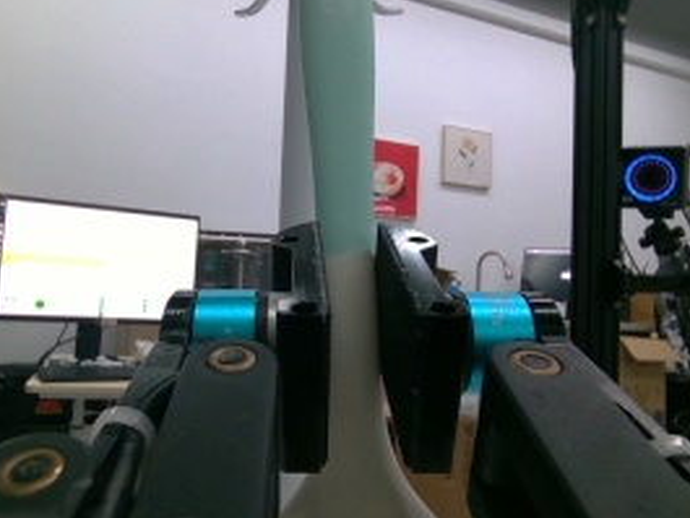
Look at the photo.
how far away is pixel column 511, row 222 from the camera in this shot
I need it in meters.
3.80
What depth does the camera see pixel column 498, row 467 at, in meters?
0.07
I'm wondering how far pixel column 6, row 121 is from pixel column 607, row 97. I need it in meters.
2.59
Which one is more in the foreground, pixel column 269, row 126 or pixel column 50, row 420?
pixel column 50, row 420
